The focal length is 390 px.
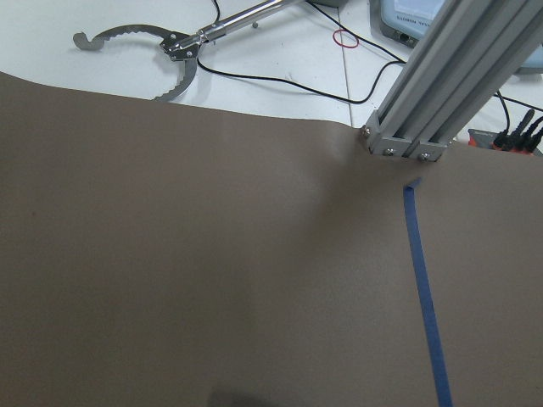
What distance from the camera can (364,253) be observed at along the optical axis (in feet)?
0.980

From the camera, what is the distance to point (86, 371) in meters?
0.225

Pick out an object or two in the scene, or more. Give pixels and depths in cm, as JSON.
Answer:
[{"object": "aluminium post", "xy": [423, 110], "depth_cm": 30.3}]

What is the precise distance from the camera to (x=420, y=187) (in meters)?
0.341

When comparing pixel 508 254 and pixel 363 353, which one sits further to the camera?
pixel 508 254

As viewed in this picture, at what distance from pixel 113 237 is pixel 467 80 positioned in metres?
0.268

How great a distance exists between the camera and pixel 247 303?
10.32 inches

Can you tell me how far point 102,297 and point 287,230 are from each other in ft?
0.436

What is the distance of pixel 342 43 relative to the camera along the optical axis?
1.950 feet

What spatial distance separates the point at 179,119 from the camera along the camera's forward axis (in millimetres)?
327

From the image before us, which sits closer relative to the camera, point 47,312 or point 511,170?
point 47,312

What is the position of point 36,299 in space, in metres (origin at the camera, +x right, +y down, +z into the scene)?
(-0.143, 0.057, 0.238)

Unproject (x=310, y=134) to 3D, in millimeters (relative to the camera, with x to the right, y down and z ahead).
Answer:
(34, -63, 346)

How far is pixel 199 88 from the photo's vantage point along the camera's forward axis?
491 millimetres

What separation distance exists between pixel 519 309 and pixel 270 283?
19.4 centimetres

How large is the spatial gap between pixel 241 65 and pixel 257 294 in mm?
362

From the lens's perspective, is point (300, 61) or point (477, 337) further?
point (300, 61)

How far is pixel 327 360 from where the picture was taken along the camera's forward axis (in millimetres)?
254
